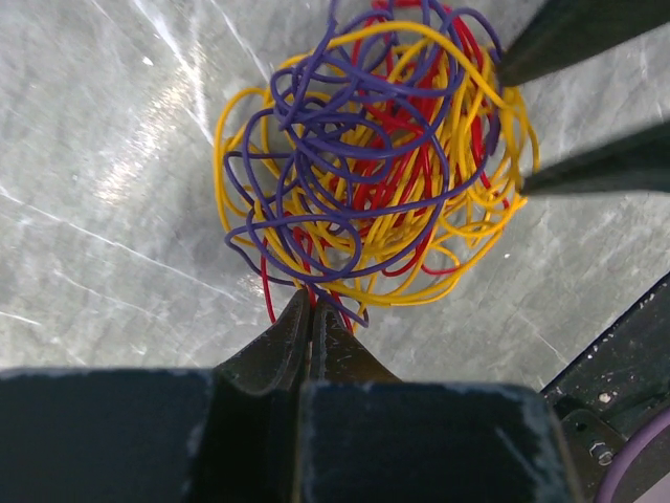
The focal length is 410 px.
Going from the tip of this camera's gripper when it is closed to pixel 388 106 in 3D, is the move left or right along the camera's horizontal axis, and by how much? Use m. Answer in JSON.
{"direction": "right", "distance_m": 0.022}

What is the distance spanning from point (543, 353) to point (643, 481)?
0.455ft

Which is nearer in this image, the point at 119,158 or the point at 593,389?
the point at 119,158

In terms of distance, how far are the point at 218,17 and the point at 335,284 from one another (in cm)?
9.8

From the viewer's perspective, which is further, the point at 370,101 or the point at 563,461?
the point at 370,101

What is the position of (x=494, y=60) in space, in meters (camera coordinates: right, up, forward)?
(0.056, 0.067, 0.140)

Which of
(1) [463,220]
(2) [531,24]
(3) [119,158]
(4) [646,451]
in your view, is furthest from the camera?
(4) [646,451]

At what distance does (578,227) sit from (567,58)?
0.102m

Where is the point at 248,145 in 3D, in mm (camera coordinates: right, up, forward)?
(-29, 37, 138)

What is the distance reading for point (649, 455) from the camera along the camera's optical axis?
25.4 centimetres

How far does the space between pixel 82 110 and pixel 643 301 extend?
0.269m

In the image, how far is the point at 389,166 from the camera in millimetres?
124

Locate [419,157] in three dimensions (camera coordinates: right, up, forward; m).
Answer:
(0.027, 0.030, 0.128)

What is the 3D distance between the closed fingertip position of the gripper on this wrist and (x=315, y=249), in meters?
0.020

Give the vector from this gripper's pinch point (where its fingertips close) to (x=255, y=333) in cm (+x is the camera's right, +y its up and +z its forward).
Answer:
(-2.9, -1.8, 3.4)

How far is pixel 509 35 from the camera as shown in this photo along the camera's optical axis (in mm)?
152

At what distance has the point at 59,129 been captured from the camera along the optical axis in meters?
0.140

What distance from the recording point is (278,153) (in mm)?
152

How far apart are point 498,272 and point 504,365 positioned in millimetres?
55

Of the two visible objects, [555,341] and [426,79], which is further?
[555,341]

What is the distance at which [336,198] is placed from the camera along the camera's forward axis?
5.33 inches

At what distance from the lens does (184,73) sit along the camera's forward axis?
0.460 feet

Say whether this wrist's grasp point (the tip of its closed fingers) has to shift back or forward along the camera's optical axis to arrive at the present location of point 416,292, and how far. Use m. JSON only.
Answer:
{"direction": "forward", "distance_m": 0.036}

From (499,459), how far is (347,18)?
148 mm

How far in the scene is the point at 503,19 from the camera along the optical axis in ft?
0.492

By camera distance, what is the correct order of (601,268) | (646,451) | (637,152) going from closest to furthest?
(637,152) < (601,268) < (646,451)

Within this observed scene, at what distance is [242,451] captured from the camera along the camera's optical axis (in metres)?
0.048
